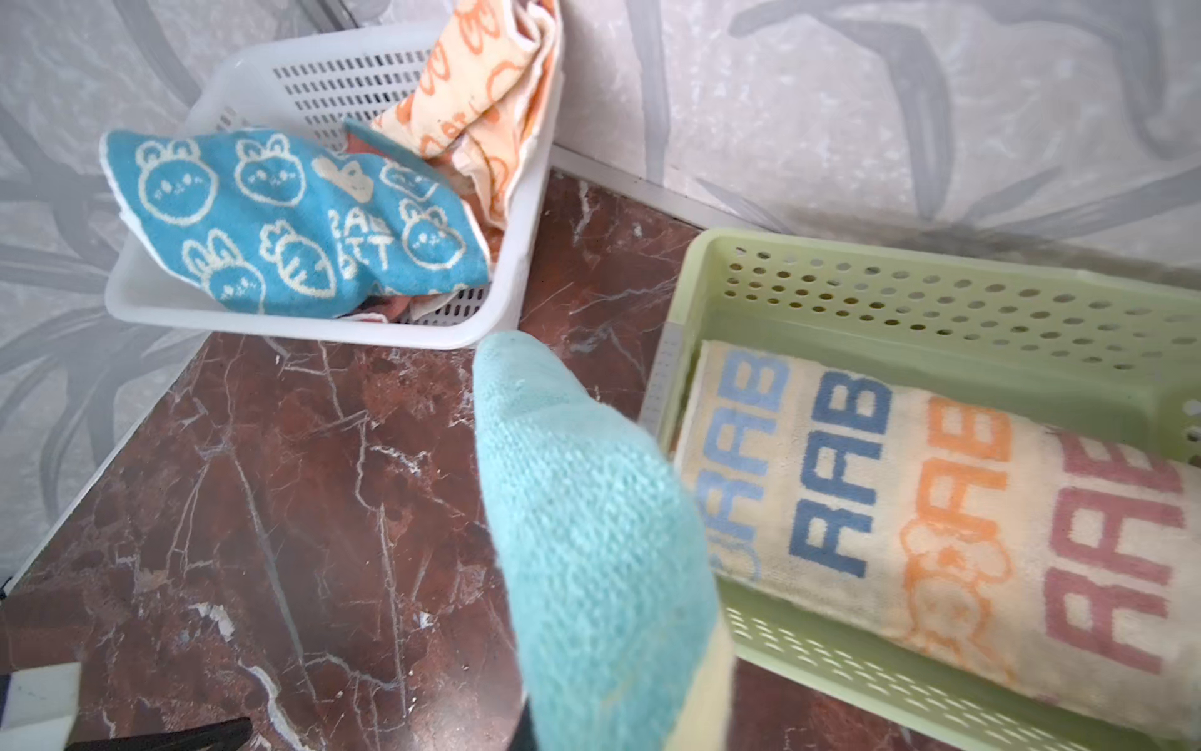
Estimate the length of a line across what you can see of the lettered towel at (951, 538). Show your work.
Real size: about 13.5 cm
Edge pixels: (920, 651), (988, 409)
Size in pixels = sqrt((988 - 920)^2 + (651 - 409)^2) = 251 px
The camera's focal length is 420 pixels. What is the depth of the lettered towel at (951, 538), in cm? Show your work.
Distance from the camera = focal length * real size / size in pixels = 420 * 13.5 / 251 = 22.6 cm
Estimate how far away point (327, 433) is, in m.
0.380
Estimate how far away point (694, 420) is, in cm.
29.0
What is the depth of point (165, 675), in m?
0.345
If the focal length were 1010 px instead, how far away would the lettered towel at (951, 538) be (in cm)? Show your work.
Distance from the camera = focal length * real size / size in pixels = 1010 * 13.5 / 251 = 54.3 cm
